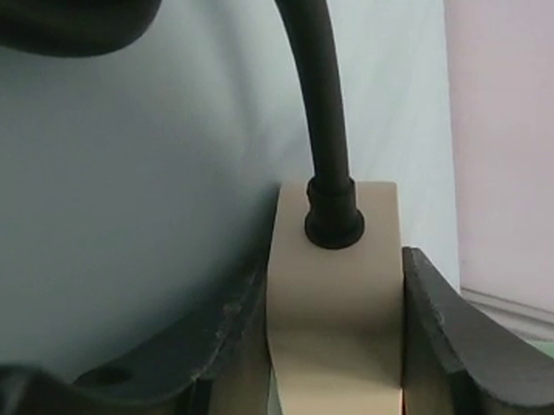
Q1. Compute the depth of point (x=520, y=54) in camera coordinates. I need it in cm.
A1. 29.6 centimeters.

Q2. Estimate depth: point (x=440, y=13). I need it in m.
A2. 0.279 meters.

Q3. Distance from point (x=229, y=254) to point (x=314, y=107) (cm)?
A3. 4.5 centimeters.

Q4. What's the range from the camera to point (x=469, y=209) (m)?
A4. 0.487 meters.

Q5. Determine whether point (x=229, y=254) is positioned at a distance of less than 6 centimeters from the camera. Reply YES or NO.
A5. NO.

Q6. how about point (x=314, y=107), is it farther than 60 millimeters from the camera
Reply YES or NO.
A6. YES.

